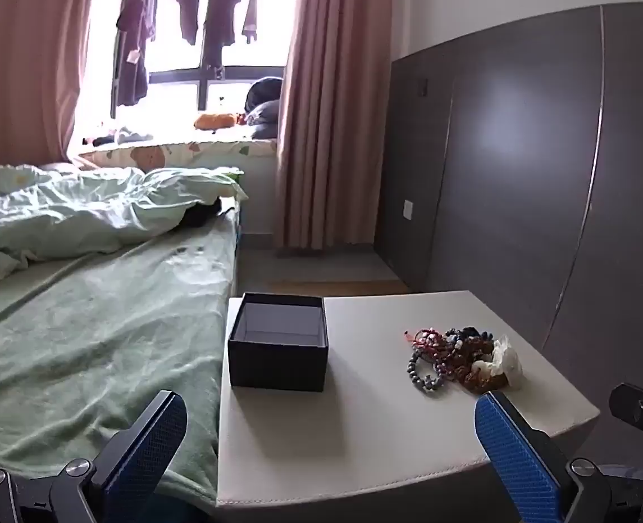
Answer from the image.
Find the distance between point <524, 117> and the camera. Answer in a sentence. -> It's about 835 mm away.
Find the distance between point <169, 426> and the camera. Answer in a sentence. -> It's about 92 mm away.
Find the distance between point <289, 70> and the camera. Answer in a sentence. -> It's about 1595 mm away.
